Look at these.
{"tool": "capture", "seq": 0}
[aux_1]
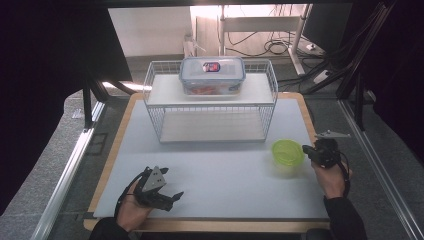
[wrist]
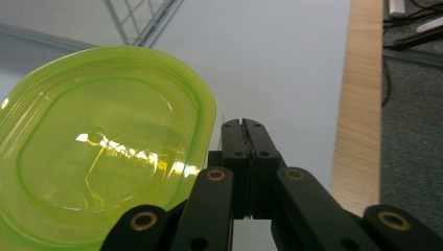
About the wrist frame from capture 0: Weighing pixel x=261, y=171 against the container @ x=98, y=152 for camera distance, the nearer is pixel x=261, y=171.
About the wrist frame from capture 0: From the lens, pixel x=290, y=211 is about 6.1 cm away.
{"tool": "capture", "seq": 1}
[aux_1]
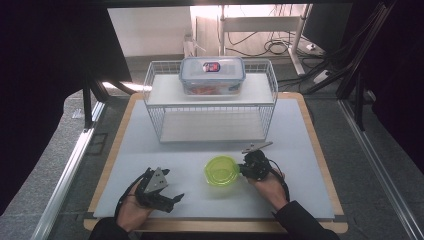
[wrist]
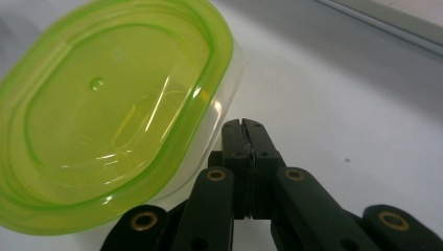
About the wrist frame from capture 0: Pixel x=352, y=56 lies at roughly 22.1 cm from the camera.
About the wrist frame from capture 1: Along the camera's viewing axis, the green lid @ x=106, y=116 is 15.9 cm out.
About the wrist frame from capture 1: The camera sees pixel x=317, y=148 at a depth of 12.2 cm.
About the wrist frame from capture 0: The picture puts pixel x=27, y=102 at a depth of 17.0 cm.
